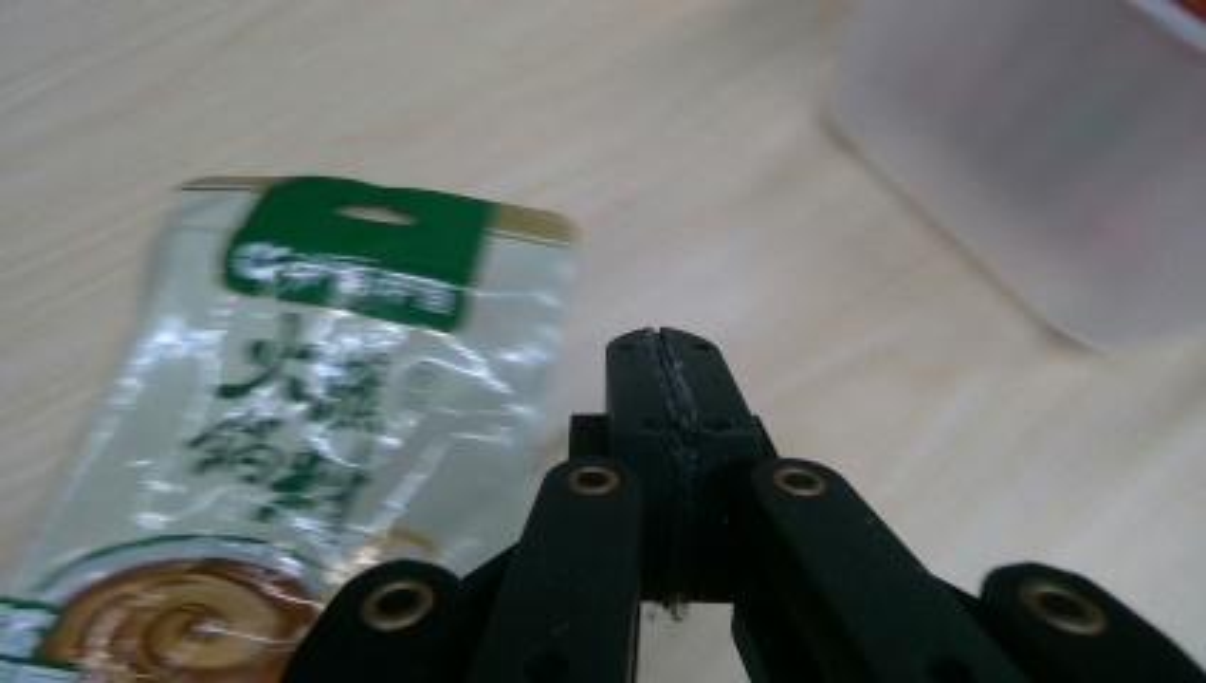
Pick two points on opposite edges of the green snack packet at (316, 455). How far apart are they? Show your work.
Physical size ≈ 11.1 cm
Opposite edges: (97, 410), (510, 495)
Size in the image = √((510 - 97)² + (495 - 410)²) = 422 px
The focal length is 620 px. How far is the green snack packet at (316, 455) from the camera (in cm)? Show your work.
Distance from the camera = focal length × physical size / size in the image = 620 × 11.1 / 422 = 16.3 cm
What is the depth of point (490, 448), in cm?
17.3
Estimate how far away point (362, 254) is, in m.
0.191
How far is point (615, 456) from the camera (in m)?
0.082
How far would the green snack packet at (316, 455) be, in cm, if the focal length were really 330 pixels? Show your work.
Distance from the camera = focal length × physical size / size in the image = 330 × 11.1 / 422 = 8.7 cm
